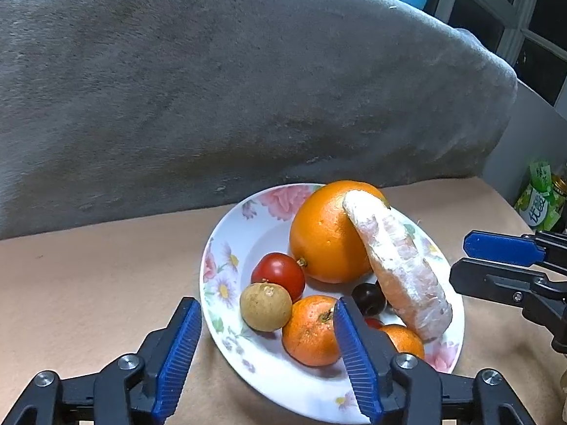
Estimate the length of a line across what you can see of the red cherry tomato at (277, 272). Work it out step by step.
Actual size ~ 3.1 cm
Edges: (257, 263), (305, 285)
Size in pixels = sqrt((305 - 257)**2 + (285 - 263)**2) = 53 px
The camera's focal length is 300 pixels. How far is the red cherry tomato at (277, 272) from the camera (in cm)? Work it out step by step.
Depth = focal length * actual size / size in pixels = 300 * 3.1 / 53 = 17.5 cm
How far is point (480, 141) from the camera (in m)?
0.30
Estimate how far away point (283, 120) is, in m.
0.21
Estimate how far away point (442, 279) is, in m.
0.19
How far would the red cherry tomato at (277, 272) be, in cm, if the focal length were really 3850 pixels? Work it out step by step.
Depth = focal length * actual size / size in pixels = 3850 * 3.1 / 53 = 225.2 cm
